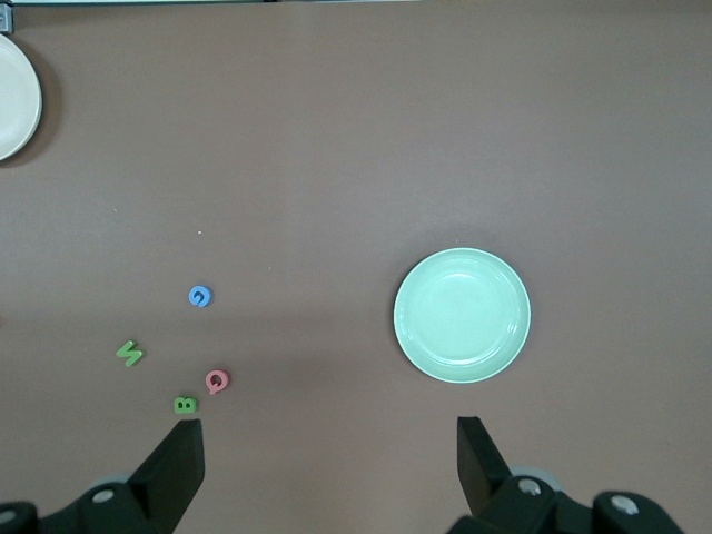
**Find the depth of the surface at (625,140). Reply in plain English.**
The depth is 63.0 centimetres.

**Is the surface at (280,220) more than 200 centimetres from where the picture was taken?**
No.

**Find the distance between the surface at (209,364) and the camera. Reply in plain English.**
It's about 65.8 centimetres away.

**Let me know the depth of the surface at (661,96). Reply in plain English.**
It's 62.6 centimetres away.

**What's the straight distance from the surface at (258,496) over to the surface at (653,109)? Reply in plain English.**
I'd say 83.5 centimetres.

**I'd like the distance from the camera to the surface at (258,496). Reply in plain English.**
Approximately 66.6 centimetres.

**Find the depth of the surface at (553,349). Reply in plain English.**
I'd say 64.5 centimetres.

